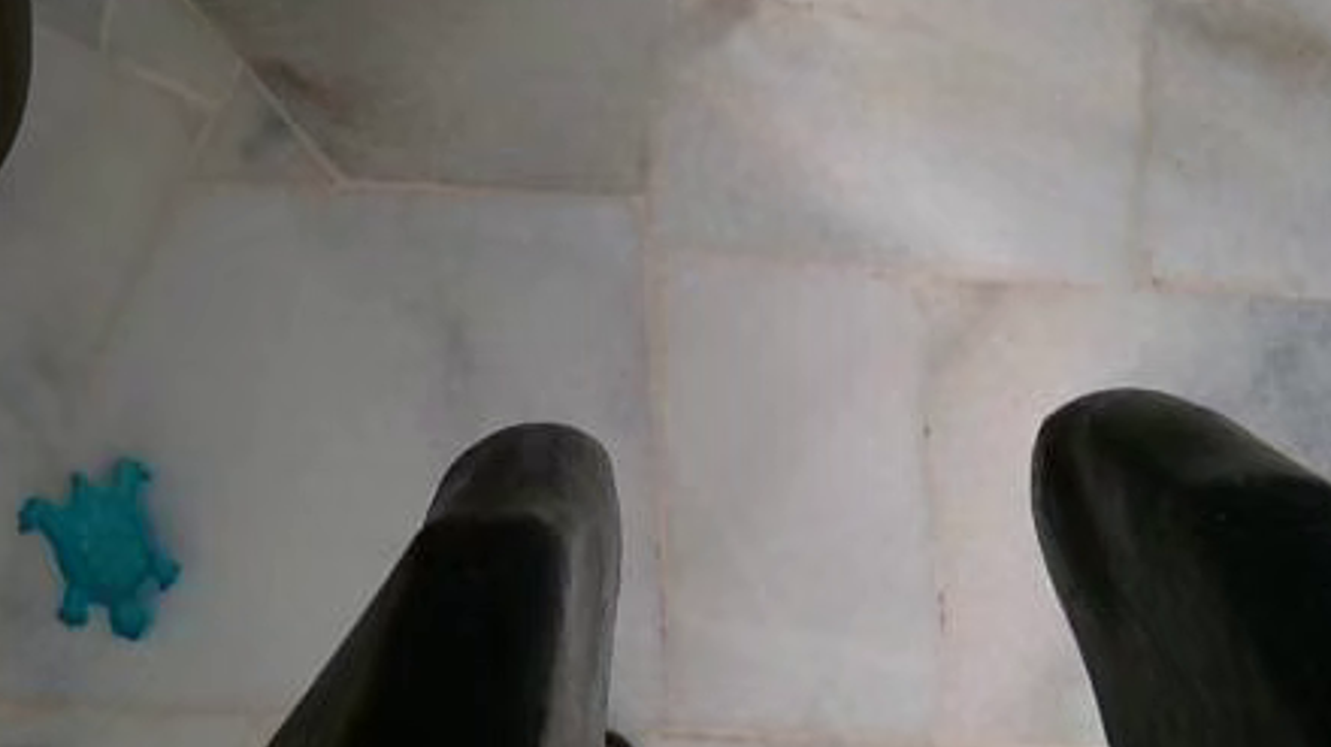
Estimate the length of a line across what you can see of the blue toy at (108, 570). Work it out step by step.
True span ≈ 9.2 cm
Edge pixels: (76, 475), (131, 638)
Span in the image = sqrt((131 - 76)^2 + (638 - 475)^2) = 172 px
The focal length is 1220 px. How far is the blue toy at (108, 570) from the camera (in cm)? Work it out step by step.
Depth = focal length * true span / span in the image = 1220 * 9.2 / 172 = 65.3 cm
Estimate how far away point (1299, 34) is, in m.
0.70
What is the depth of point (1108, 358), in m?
0.67
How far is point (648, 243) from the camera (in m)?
0.68
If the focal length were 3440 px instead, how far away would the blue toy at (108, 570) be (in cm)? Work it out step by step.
Depth = focal length * true span / span in the image = 3440 * 9.2 / 172 = 184.0 cm
